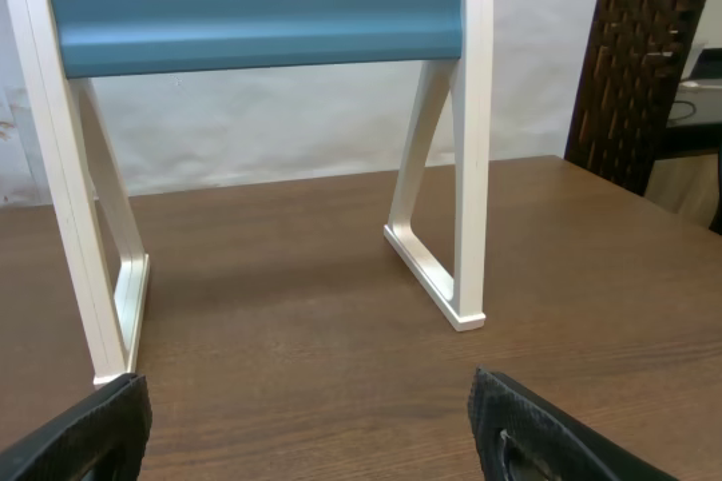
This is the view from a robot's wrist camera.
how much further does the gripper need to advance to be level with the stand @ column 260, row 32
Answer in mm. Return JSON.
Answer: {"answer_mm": 239}
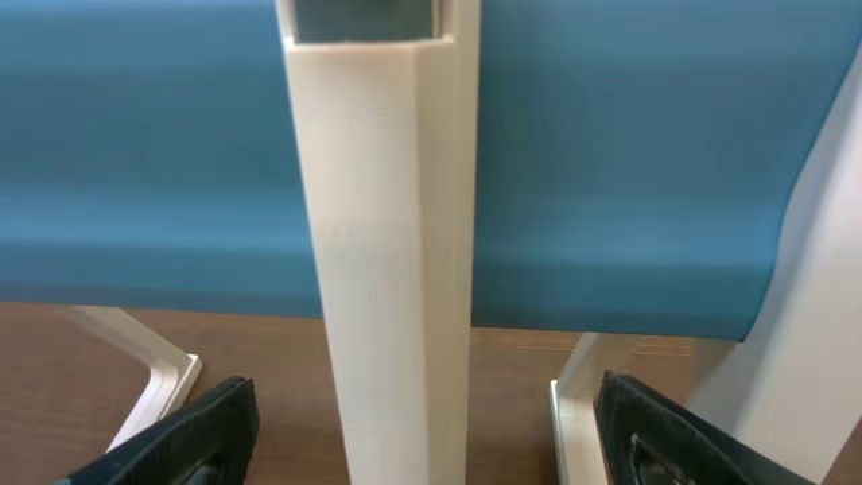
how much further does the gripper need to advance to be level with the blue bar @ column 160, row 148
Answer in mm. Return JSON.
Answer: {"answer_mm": 22}
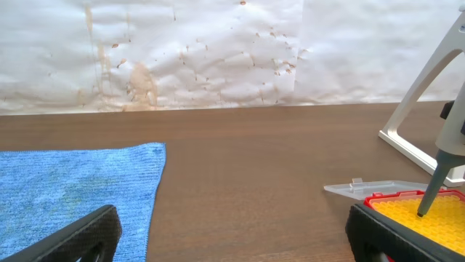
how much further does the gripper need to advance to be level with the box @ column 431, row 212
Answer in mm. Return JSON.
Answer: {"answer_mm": 142}
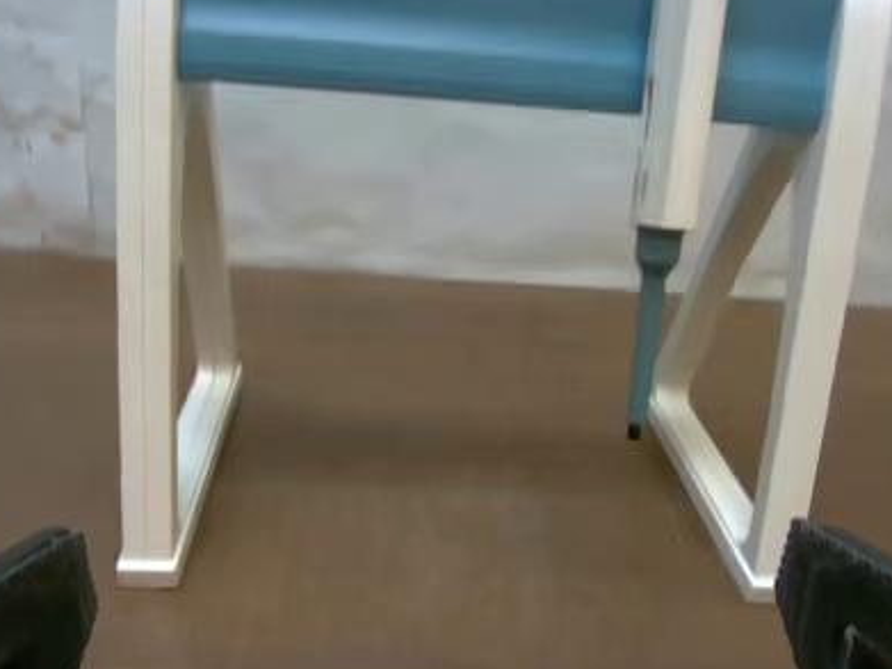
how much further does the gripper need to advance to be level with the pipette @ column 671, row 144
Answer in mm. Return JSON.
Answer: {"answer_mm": 206}
